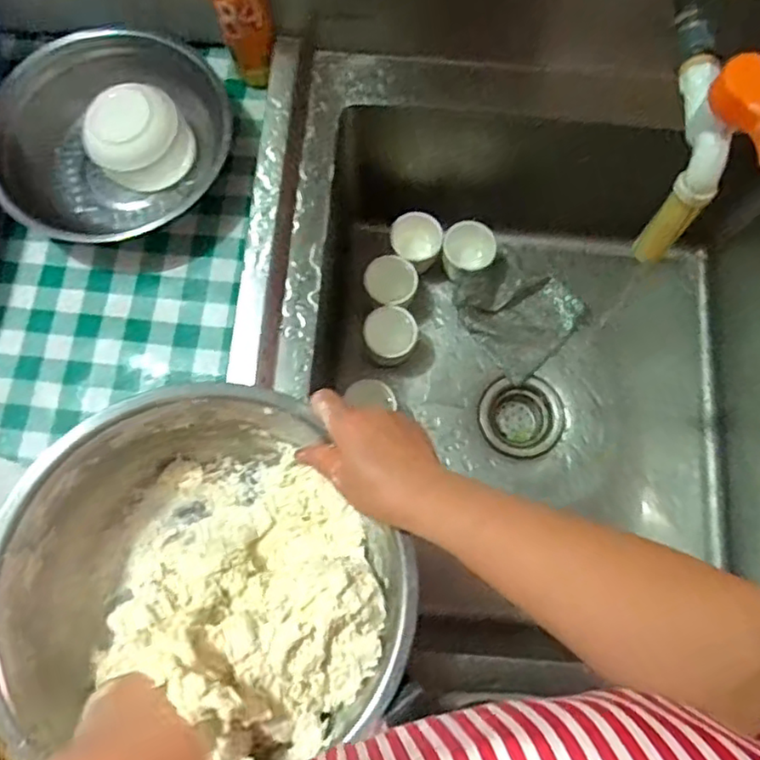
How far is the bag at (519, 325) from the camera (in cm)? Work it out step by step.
Edges: (464, 275), (545, 362)
Actual size ≈ 15.9 cm
Size in the image = √((545 - 464)² + (362 - 275)²) = 119 px
Focal length ≈ 640 px
Distance from the camera = focal length · actual size / size in the image = 640 · 15.9 / 119 = 85.5 cm
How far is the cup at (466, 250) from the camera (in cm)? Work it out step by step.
Edges: (458, 221), (458, 278)
Actual size ≈ 7.4 cm
Size in the image = 278 - 221 = 57 px
Distance from the camera = focal length · actual size / size in the image = 640 · 7.4 / 57 = 83.1 cm
